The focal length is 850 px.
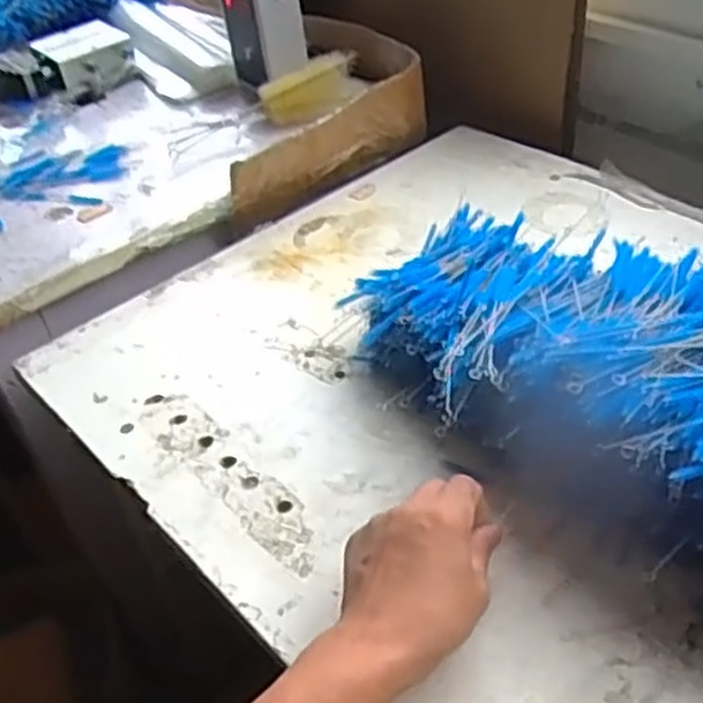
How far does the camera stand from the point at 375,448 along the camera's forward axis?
0.67 meters

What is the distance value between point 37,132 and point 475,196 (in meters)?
0.63

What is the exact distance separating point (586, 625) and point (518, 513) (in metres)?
0.09

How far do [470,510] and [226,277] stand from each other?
461mm

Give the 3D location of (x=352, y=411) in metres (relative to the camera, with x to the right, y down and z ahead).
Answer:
(0.001, 0.050, 0.707)

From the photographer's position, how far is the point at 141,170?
3.465 feet

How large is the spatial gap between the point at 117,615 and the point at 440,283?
686mm

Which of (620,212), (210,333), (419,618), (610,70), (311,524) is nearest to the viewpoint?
(419,618)

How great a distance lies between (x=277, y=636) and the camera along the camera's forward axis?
1.803 ft

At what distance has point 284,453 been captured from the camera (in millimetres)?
677

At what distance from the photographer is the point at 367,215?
0.95 m

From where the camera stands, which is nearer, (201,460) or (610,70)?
(201,460)

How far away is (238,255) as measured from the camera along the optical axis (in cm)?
92.3

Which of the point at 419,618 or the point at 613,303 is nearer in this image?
the point at 419,618

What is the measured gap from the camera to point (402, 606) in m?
0.46

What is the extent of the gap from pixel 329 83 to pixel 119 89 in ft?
1.19

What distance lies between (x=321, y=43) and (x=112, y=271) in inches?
16.42

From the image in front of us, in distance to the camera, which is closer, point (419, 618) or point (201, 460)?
point (419, 618)

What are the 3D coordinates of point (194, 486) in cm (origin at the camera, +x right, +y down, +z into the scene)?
(-12.0, 10.4, 66.1)

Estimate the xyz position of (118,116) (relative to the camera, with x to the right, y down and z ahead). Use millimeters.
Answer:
(-325, -329, 1214)

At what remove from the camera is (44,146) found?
1.15 m

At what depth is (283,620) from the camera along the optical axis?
0.56m

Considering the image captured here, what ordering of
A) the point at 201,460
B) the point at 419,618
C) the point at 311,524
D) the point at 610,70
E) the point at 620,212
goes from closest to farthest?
the point at 419,618 → the point at 311,524 → the point at 201,460 → the point at 620,212 → the point at 610,70
